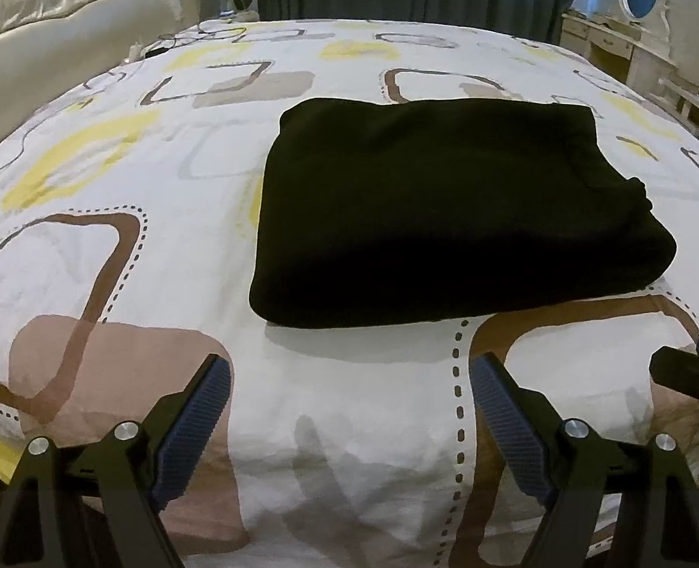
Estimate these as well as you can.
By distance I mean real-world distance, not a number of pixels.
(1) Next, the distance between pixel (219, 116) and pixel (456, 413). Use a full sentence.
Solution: From pixel (219, 116) to pixel (456, 413) it is 46 centimeters.
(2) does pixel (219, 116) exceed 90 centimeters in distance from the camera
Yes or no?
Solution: No
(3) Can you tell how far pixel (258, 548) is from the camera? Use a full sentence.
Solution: In camera coordinates, pixel (258, 548) has a depth of 12 centimeters.
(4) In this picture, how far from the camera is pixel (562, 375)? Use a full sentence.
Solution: From the lens, pixel (562, 375) is about 17 centimeters away.
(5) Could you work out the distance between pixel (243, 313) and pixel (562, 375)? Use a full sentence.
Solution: The estimated distance from pixel (562, 375) to pixel (243, 313) is 19 centimeters.
